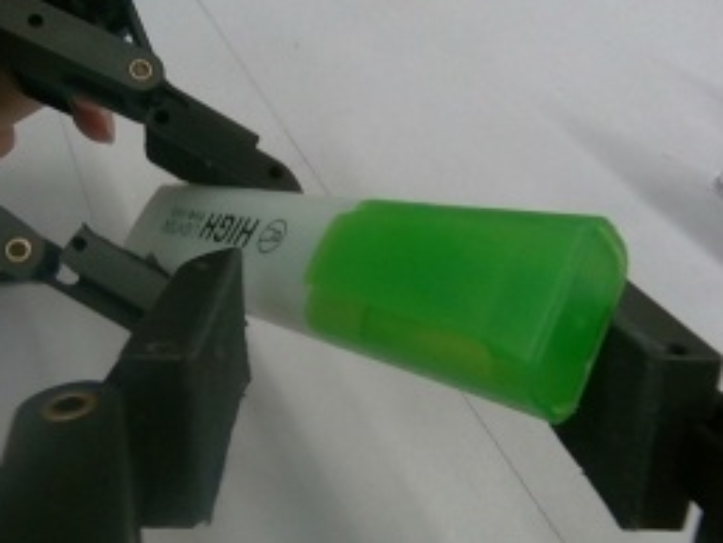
Input: Find the distance between the spot at pixel 23,243 and the camera. Roughly is fine. Answer in a sentence.
Output: Relative to the camera, the spot at pixel 23,243 sits at a depth of 12 centimeters.
Input: What margin of depth does the spot at pixel 372,344 have over the spot at pixel 465,291? Roughly is fine. Answer in a sentence.
Output: From the camera, the spot at pixel 372,344 is more distant than the spot at pixel 465,291 by 2 centimeters.
Input: Can you tell how far the spot at pixel 474,243 is from the camera? Roughly is fine. Answer in a sentence.
Output: The spot at pixel 474,243 lies at roughly 8 centimeters from the camera.
Input: Find the depth of the spot at pixel 589,173. Roughly is fine. Answer in a sentence.
Output: The camera sees the spot at pixel 589,173 at a depth of 25 centimeters.
